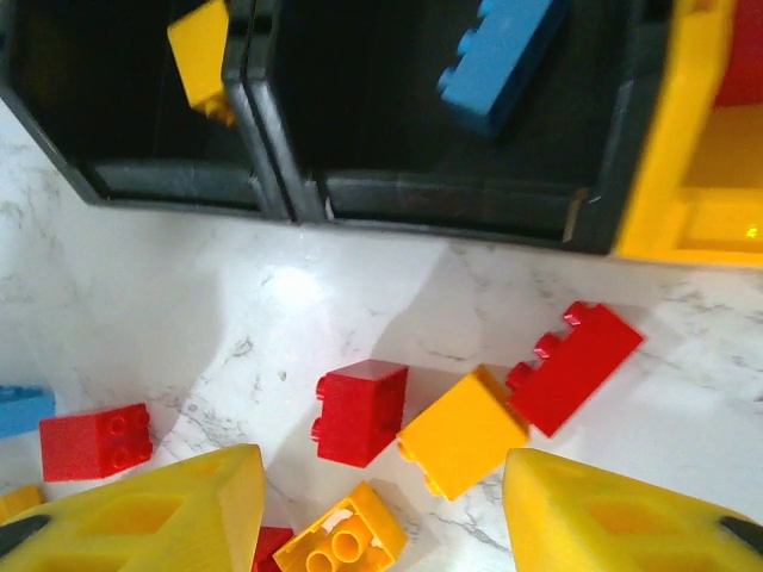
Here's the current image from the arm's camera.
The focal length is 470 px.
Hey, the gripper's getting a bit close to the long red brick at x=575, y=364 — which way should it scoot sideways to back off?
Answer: left
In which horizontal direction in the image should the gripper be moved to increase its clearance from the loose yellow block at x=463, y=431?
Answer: left
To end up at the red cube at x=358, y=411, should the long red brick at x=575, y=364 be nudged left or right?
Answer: left
